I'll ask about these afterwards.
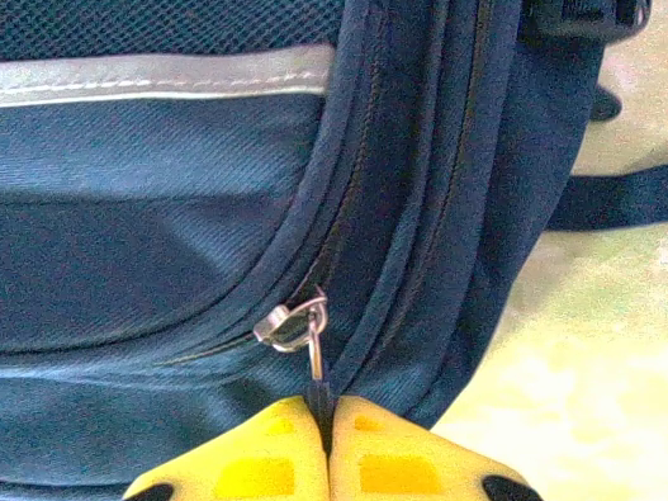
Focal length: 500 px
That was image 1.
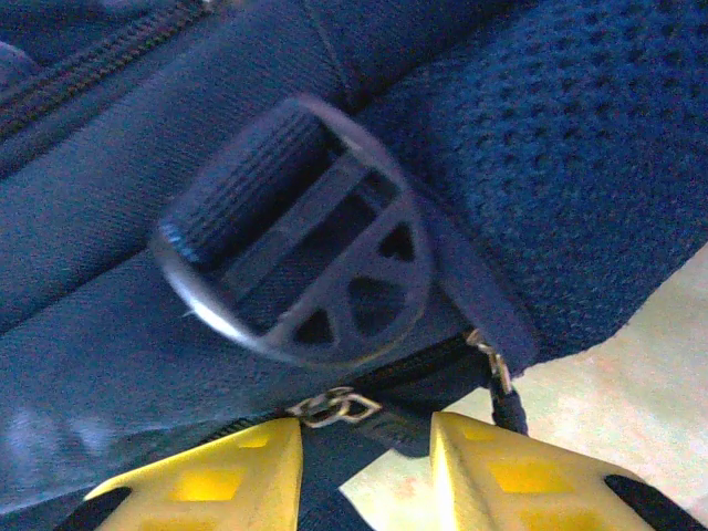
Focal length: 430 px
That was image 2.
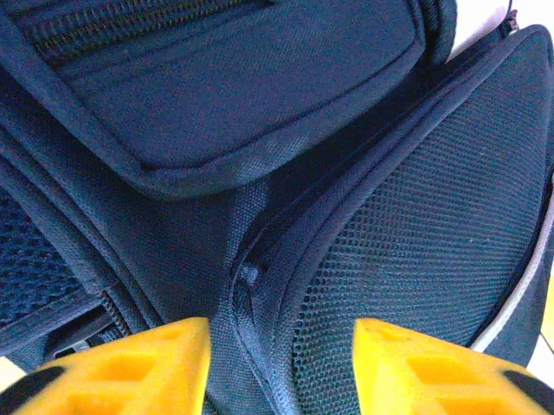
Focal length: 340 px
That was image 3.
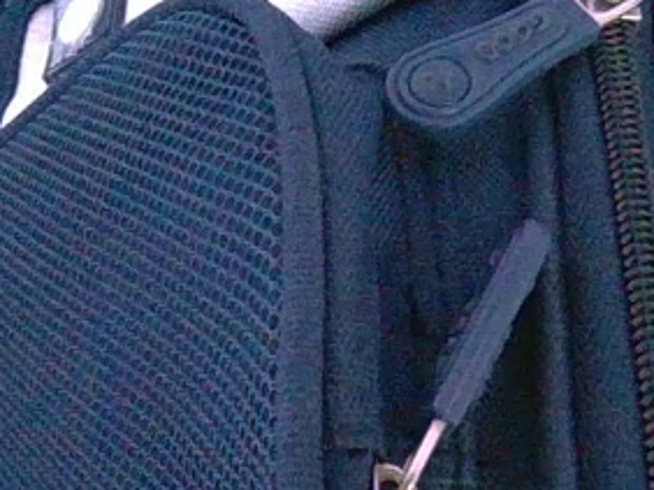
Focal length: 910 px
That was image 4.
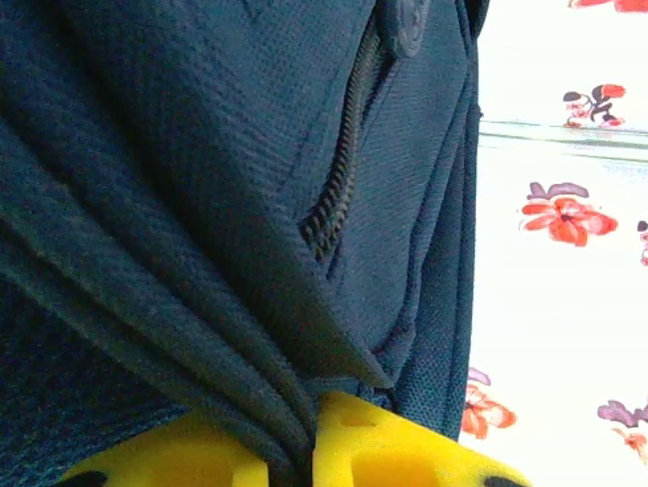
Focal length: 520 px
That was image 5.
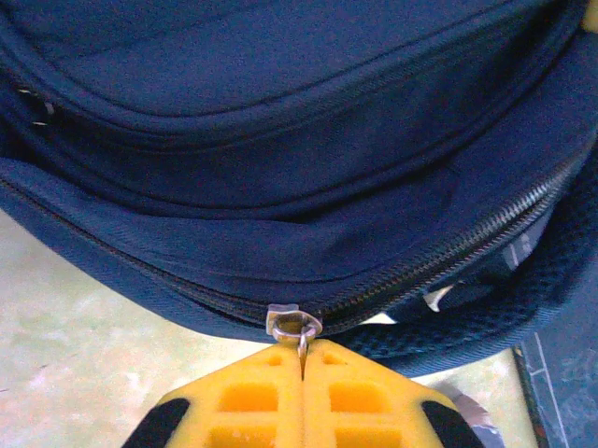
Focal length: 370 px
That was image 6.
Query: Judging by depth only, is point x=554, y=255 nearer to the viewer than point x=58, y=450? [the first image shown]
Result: no
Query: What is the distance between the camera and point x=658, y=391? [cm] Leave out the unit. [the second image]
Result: 19.0
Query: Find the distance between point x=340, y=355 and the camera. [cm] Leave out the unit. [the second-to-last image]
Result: 8.8
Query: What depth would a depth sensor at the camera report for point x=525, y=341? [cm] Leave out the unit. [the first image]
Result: 19.5
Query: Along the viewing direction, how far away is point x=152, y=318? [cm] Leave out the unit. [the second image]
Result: 7.6
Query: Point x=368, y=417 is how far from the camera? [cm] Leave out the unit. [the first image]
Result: 8.3
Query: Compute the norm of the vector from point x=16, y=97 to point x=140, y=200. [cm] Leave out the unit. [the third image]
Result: 3.6
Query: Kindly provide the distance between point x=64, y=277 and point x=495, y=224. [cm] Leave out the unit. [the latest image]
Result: 16.0
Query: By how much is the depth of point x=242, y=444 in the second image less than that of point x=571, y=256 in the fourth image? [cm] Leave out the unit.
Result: 4.6
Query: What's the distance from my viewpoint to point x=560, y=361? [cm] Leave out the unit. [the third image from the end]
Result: 11.9
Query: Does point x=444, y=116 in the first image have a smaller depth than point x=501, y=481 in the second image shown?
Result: no
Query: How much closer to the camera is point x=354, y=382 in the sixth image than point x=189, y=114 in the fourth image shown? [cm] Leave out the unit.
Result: 6.2
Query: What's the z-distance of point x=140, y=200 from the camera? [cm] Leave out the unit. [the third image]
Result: 9.4
